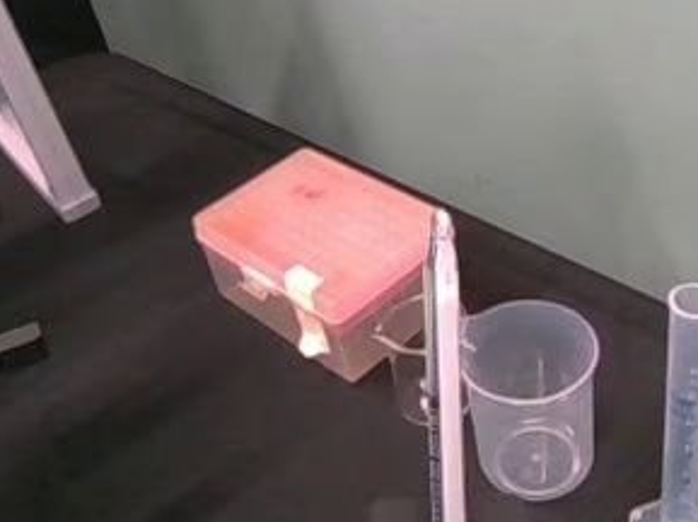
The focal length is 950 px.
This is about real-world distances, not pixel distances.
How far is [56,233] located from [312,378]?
9.32 inches

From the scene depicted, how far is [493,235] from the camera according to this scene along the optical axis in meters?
0.546

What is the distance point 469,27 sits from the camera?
0.880 metres

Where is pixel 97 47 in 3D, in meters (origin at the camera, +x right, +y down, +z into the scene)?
(-0.266, -0.227, 1.006)

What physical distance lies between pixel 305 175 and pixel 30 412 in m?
0.189

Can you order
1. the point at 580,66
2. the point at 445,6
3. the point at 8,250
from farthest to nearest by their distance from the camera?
1. the point at 445,6
2. the point at 580,66
3. the point at 8,250

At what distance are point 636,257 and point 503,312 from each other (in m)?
0.527

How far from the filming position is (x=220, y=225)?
0.508 metres

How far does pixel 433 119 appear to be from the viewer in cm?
101.0

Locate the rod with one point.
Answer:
(448, 419)

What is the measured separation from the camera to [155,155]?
679mm

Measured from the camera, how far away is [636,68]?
0.753 meters

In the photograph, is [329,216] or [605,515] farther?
[329,216]

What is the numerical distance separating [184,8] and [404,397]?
97.5 centimetres

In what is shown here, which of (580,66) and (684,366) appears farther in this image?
(580,66)

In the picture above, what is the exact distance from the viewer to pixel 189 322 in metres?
0.534

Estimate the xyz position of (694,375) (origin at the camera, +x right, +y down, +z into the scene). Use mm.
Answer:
(111, 37, 305)

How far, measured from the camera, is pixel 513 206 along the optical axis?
987 mm
